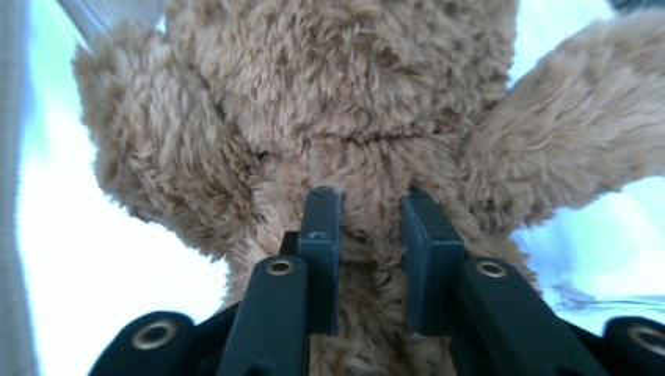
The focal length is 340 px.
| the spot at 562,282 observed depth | 24.0 centimetres |
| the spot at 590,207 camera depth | 25.0 centimetres |
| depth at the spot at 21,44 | 29.9 centimetres |
